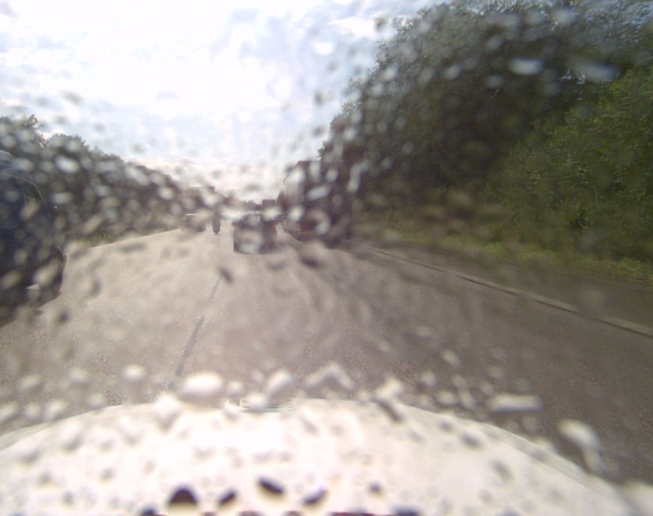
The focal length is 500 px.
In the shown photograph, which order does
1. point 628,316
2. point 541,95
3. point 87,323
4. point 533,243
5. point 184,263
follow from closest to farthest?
point 87,323, point 628,316, point 184,263, point 533,243, point 541,95

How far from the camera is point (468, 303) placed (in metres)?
8.72

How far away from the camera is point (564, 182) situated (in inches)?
729

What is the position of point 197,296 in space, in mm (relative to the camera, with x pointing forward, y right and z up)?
(9075, -2442, -702)

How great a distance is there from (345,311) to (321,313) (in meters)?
0.46

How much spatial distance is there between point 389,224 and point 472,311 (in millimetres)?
33469

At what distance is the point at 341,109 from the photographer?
5824 centimetres

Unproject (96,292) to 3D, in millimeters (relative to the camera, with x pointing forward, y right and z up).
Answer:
(9272, -4532, -690)

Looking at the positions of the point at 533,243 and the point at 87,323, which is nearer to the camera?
the point at 87,323

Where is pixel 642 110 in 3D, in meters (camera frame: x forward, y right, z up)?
(16.36, 9.29, 4.44)

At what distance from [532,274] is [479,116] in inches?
919

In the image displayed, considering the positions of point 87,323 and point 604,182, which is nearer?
point 87,323

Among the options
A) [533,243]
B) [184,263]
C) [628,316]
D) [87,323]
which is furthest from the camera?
[533,243]

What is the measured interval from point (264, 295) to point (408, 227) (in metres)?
28.1

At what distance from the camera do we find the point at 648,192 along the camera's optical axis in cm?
1575

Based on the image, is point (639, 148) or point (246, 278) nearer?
point (246, 278)

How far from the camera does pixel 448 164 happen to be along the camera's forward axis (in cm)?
4047

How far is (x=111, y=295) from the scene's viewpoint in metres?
9.24

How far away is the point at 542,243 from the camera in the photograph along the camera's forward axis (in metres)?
20.1

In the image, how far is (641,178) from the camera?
16.0 meters

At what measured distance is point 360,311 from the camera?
7.87m

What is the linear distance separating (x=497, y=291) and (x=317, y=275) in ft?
13.1

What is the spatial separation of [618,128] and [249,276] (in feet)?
47.2
